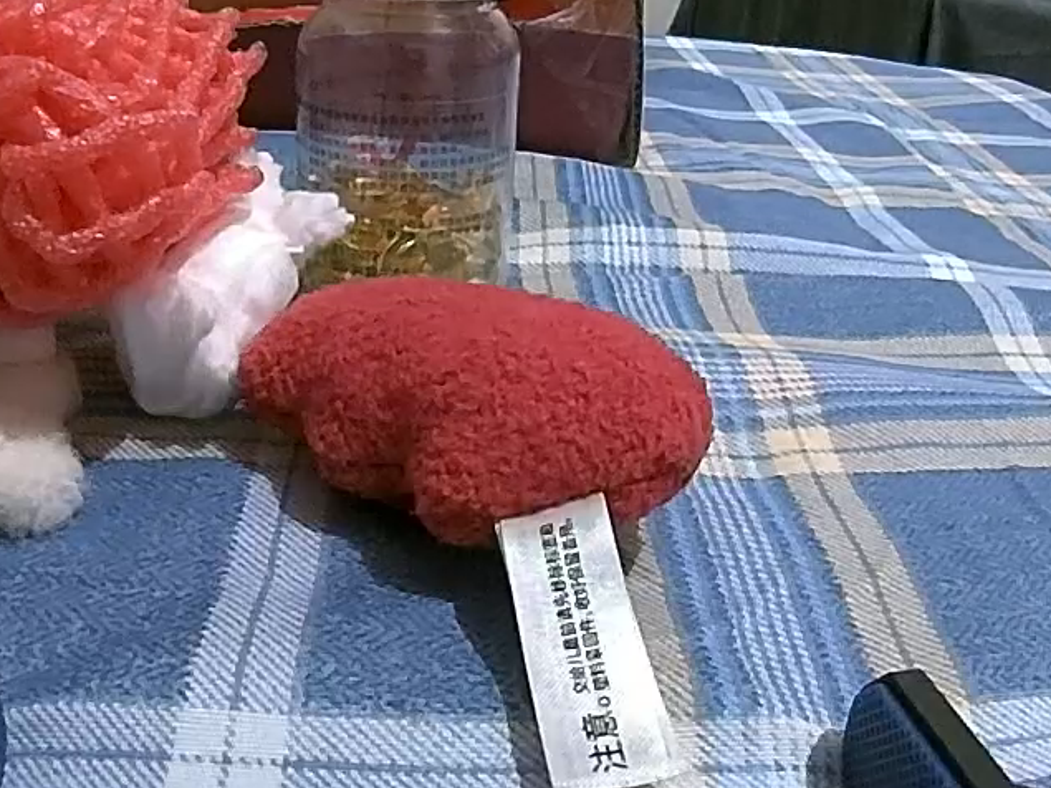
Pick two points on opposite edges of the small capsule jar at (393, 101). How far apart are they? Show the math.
Physical size ≈ 4.1 cm
Edges: (298, 101), (517, 101)
Size in pixels = 517 - 298 = 219 px
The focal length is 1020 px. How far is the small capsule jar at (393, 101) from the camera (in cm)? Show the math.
Distance = focal length * physical size / size in pixels = 1020 * 4.1 / 219 = 19.1 cm
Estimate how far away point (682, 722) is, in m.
0.11
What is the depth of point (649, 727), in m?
0.10
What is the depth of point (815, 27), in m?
0.96
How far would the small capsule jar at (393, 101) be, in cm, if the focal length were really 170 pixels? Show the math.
Distance = focal length * physical size / size in pixels = 170 * 4.1 / 219 = 3.2 cm
